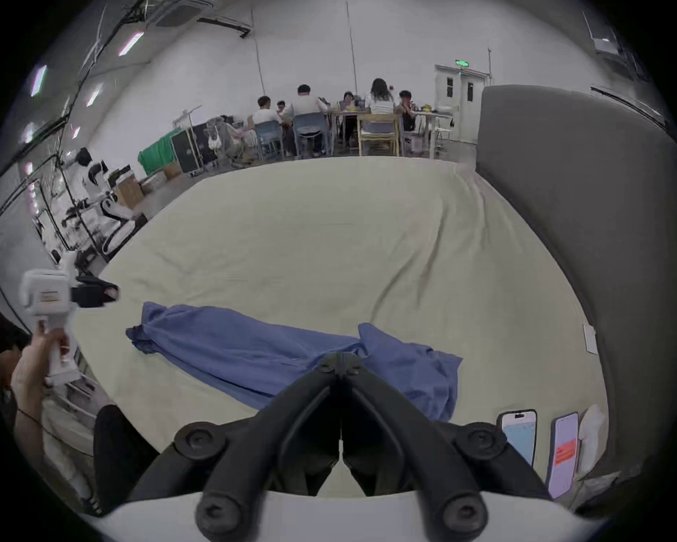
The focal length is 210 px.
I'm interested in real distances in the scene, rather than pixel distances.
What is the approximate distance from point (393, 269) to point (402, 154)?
10.258 ft

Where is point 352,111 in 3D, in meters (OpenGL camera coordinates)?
(0.228, 2.693, -2.804)

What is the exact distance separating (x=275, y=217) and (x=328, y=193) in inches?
8.72

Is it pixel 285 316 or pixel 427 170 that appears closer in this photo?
pixel 285 316

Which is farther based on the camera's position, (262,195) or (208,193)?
(208,193)

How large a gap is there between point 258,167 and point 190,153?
4512 millimetres

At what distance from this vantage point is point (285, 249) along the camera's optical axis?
1.696 ft

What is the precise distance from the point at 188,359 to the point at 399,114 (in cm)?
328.1

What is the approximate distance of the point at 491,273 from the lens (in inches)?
15.20

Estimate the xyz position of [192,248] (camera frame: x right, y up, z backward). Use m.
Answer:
(-0.495, 0.074, -0.583)

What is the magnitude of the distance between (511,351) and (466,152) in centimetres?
497.4

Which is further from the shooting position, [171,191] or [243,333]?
[171,191]

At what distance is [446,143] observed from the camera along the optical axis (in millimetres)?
4186

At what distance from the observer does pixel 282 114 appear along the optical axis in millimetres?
2369

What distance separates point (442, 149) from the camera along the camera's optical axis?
3.55 m

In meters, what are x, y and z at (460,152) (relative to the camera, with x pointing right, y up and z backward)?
(2.619, 2.539, -3.438)

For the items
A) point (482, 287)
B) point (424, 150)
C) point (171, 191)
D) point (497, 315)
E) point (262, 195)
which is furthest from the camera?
point (171, 191)

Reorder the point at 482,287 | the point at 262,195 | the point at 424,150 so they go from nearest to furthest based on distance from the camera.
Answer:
the point at 482,287 → the point at 262,195 → the point at 424,150

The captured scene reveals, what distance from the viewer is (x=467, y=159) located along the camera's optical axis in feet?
10.10

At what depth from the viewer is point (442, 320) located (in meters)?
0.33

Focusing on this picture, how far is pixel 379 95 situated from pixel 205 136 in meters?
4.55

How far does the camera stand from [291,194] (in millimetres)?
781

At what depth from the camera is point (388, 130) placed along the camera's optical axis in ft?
7.51
